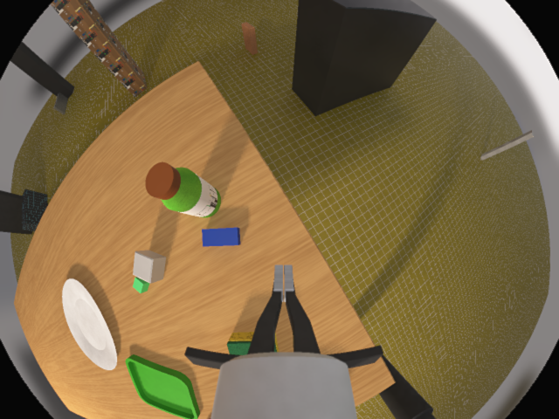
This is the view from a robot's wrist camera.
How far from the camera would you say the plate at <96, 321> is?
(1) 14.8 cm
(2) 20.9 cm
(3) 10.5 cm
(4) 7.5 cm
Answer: (2)
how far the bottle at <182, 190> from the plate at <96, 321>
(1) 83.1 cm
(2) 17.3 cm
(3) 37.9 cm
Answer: (3)
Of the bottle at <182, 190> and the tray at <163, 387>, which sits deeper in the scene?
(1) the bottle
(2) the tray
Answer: (2)
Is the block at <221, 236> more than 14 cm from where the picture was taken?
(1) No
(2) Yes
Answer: (2)
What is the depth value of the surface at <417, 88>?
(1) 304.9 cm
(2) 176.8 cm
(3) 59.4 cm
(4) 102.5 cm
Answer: (4)
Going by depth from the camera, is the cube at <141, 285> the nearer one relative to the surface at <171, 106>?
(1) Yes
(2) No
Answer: (1)
